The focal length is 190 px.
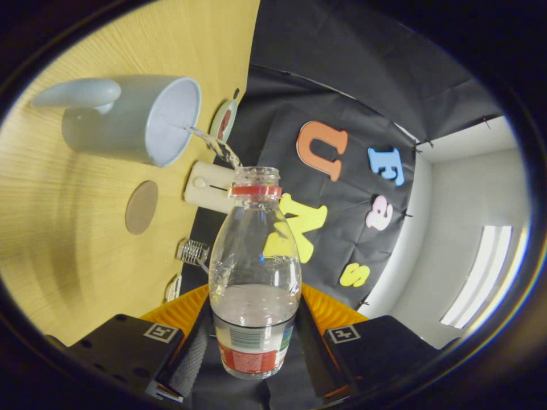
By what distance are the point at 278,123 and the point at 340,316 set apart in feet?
2.94

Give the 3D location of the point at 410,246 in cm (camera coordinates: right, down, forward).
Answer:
(131.2, 42.8, 137.2)

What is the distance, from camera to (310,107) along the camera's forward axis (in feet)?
2.81

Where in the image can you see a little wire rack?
(193, 251)

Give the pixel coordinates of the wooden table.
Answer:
[56, 238]

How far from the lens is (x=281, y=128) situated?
0.82 m

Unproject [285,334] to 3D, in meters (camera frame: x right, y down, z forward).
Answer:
(0.011, 0.098, 0.095)

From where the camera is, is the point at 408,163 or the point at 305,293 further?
the point at 408,163

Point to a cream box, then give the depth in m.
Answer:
[210, 187], 0.428 m

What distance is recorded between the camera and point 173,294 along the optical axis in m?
0.50

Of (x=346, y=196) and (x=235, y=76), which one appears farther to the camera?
(x=346, y=196)

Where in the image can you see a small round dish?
[225, 121]

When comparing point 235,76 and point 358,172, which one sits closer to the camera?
point 235,76

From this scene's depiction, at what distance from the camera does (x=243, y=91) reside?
2.118 feet

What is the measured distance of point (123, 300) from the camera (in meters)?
0.20

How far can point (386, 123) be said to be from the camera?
1000 mm

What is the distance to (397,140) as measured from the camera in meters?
1.07

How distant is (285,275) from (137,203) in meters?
0.25

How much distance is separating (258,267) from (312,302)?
0.155 feet

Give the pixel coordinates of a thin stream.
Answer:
(216,146)

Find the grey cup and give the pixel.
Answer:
(135, 119)

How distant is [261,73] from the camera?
75.6 centimetres

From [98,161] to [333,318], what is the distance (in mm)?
247
